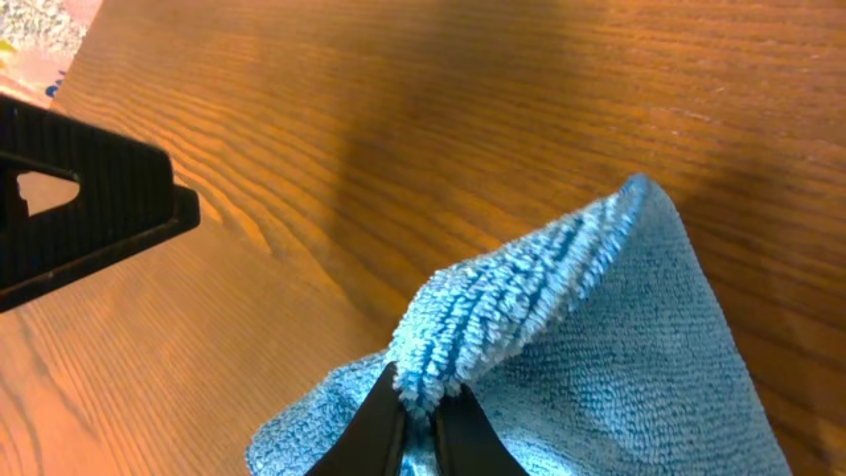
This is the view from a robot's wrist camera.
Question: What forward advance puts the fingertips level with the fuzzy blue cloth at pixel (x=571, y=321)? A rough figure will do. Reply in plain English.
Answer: It's 3cm.

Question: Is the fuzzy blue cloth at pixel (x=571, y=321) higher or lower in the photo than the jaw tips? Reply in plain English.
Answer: The fuzzy blue cloth at pixel (x=571, y=321) is higher in the photo.

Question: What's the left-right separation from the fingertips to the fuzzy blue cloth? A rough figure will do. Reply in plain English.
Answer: Should be 4cm to the right.

